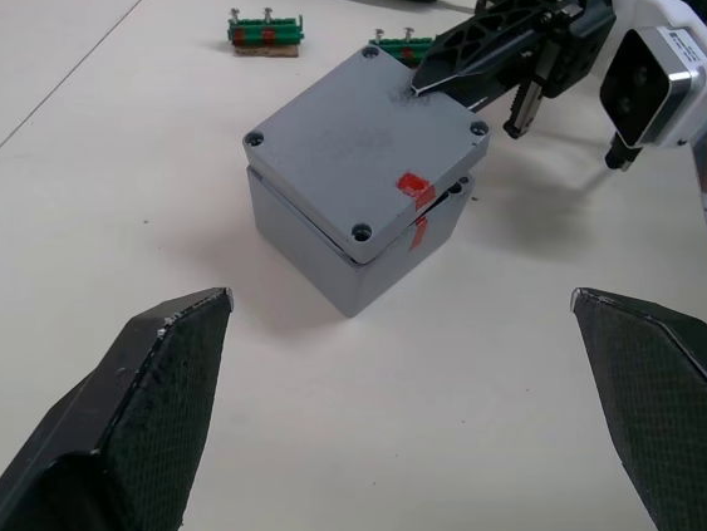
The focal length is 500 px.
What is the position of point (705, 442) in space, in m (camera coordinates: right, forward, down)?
(0.045, 0.063, 0.023)

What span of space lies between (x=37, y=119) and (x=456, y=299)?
0.842ft

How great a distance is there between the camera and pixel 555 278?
0.809 feet

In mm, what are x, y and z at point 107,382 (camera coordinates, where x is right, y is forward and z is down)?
(-32, 64, 15)

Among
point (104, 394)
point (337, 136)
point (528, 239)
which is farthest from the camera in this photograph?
point (528, 239)

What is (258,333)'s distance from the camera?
0.715ft

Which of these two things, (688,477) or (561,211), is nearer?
(688,477)

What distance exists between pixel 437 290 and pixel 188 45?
0.770ft

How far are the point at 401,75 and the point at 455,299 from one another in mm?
104

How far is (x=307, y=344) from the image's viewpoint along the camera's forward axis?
217mm

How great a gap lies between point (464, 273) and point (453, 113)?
81 millimetres

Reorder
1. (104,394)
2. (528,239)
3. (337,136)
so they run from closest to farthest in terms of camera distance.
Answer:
(104,394), (337,136), (528,239)

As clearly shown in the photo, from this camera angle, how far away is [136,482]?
0.201 ft

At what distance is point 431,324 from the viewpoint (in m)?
0.23

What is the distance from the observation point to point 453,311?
0.760 feet

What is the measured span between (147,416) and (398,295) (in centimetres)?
17.7

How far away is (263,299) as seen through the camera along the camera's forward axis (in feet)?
0.74

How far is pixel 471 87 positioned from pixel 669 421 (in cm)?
16.9

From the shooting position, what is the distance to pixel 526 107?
244 mm

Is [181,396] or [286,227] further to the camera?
[286,227]

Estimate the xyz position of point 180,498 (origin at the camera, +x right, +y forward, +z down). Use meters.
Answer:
(-0.026, 0.074, 0.035)

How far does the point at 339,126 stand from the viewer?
0.644 feet

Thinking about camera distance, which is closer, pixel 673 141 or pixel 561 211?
pixel 673 141
